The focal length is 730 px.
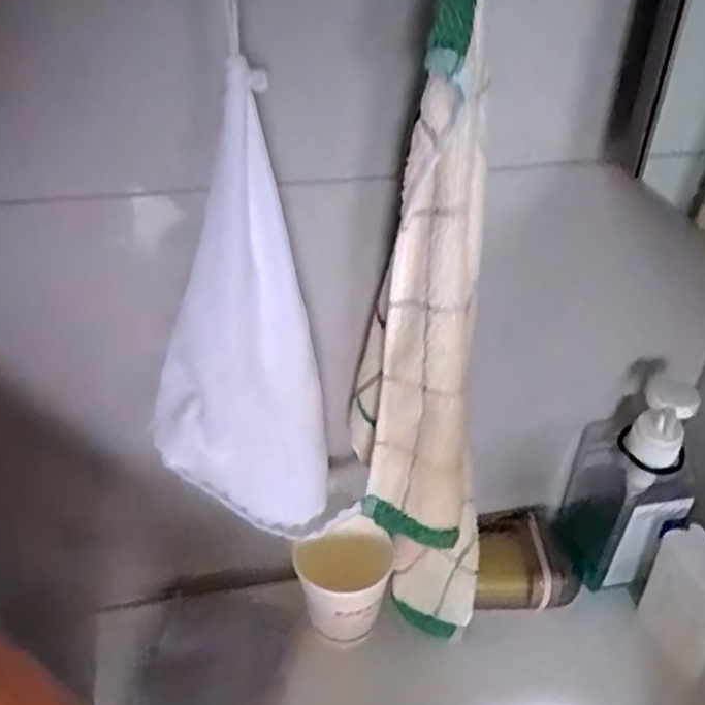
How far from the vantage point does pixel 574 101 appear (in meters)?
0.40

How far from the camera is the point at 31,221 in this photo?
0.38m

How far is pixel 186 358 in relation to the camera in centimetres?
40.4

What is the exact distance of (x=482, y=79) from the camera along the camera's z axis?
0.34 metres

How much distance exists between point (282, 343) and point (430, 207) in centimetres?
11.1

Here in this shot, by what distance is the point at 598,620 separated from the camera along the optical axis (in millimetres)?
570

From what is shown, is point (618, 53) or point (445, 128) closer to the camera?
point (445, 128)

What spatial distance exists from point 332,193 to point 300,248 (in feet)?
0.13

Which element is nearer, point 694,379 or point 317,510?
point 317,510

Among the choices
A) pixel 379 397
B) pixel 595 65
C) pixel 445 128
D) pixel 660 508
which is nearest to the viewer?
pixel 445 128

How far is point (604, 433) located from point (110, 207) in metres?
0.40

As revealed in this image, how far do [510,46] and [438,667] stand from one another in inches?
17.23

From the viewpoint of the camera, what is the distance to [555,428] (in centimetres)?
57.2

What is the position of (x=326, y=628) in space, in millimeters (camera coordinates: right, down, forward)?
(-18, 198, 529)

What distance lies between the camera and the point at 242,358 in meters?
0.41

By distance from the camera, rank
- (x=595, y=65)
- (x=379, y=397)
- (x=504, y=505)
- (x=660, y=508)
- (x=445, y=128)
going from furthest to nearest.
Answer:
(x=504, y=505)
(x=660, y=508)
(x=379, y=397)
(x=595, y=65)
(x=445, y=128)

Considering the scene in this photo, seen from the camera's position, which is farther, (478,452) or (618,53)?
(478,452)

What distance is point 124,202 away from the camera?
1.243ft

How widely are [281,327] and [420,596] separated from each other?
26.3cm

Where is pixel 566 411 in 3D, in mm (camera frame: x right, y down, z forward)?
(164, 45, 562)

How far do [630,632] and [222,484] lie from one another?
0.34 metres

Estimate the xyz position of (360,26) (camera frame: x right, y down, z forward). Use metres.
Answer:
(0.004, -0.165, 0.370)

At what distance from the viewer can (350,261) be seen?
17.12 inches
